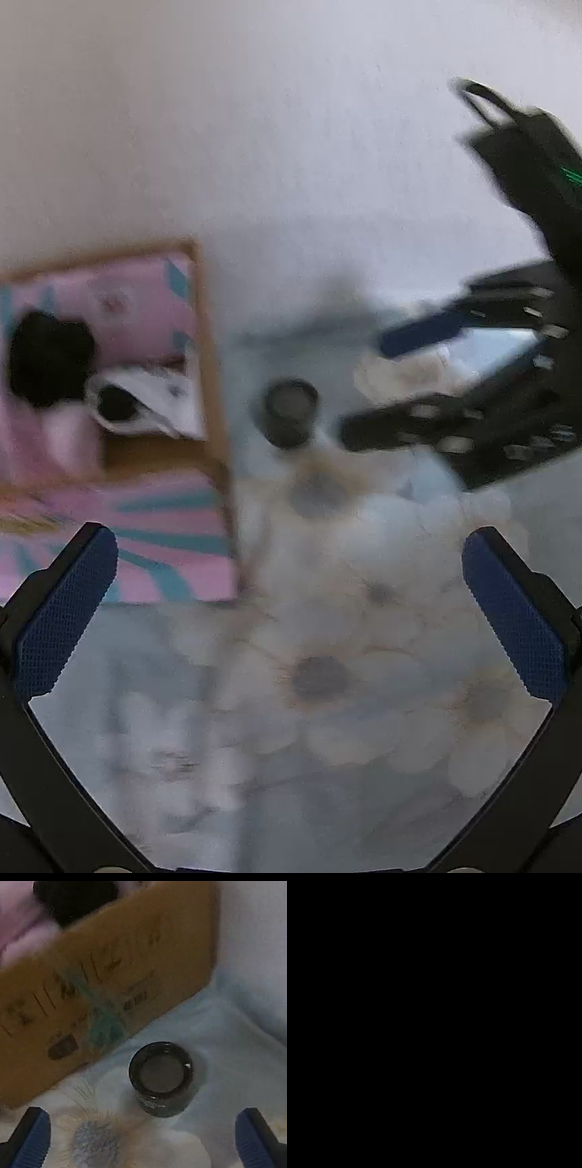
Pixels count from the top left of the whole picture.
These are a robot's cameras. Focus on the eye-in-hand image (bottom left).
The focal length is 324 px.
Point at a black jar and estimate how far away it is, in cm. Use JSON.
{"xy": [161, 1079], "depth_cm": 17.8}
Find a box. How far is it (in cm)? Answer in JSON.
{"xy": [87, 997], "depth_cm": 16.1}
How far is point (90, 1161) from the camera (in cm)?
18.1
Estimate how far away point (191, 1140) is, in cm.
17.7
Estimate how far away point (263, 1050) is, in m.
0.20
